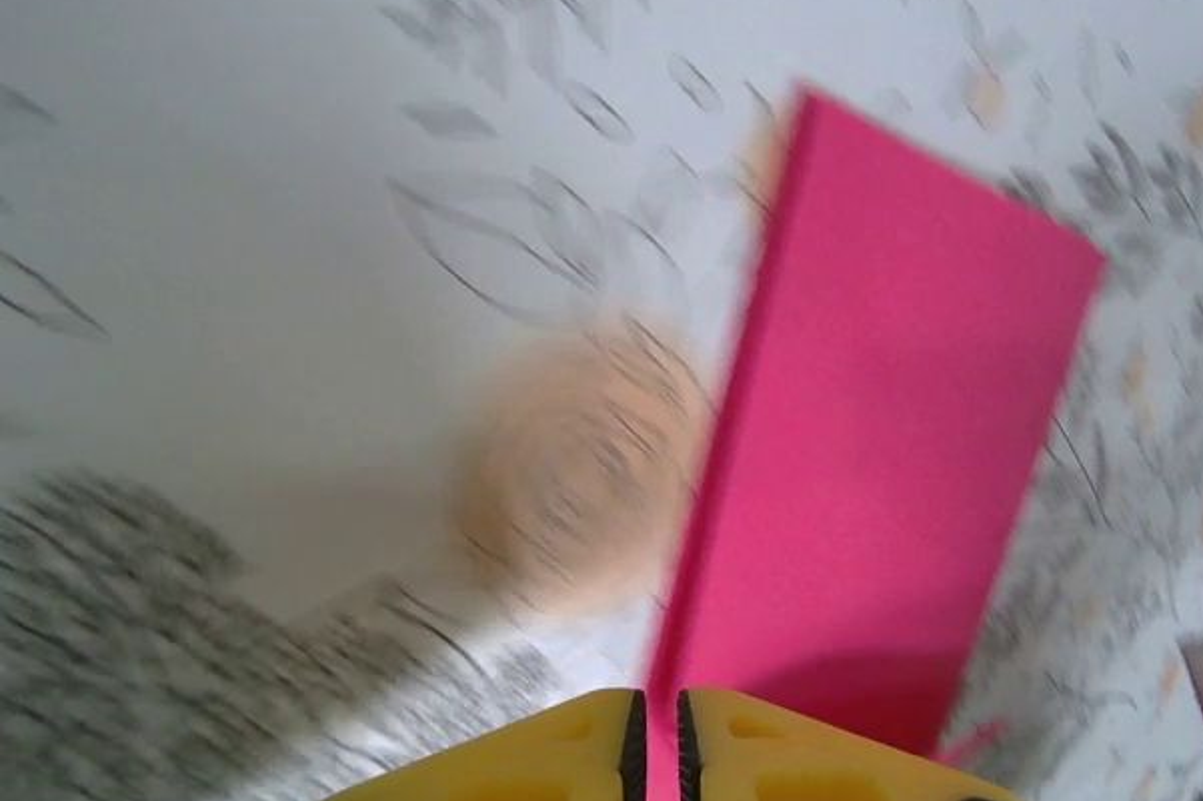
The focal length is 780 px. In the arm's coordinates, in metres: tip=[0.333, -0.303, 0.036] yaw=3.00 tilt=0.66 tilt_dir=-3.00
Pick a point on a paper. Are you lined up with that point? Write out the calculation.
Paper: pixel (881, 457)
Where the gripper would land if lowered straight down: (563, 640)
Offset right in the image ≈ 0.066 m
Offset up in the image ≈ 0.014 m
Image right, in the arm's axes = (cos(yaw), sin(yaw)) = (cos(3.00), sin(3.00)) = (-0.990, 0.141)
Image up, in the arm's axes = (-sin(yaw), cos(yaw)) = (-0.141, -0.990)
Move = offset right · image right + offset up · image up = 0.066 · (-0.990, 0.141) + 0.014 · (-0.141, -0.990) = (-0.067, -0.005) m
Target = tip + move = (0.333, -0.303) + (-0.067, -0.005) = (0.266, -0.308) m
Distance to move = √((-0.067)² + (-0.005)²) = 0.067 m
Lined up (within 0.02 m)? 0.067 ≥ 0.02, so no
